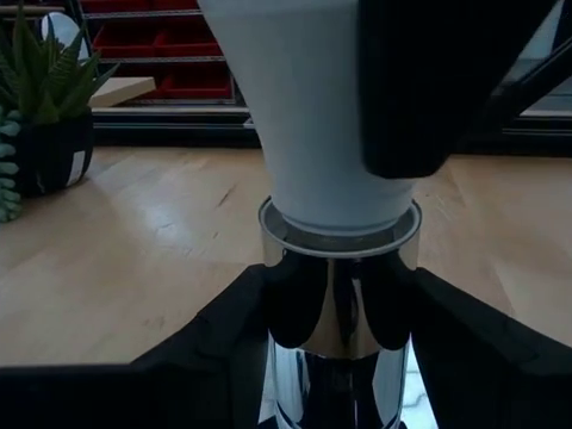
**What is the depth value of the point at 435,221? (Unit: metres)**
0.25

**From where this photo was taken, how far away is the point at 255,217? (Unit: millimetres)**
258

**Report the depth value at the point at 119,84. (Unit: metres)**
0.79

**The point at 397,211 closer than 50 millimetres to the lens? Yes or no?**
No

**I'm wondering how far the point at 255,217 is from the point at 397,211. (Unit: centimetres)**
19

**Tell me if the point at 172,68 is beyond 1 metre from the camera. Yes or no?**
Yes

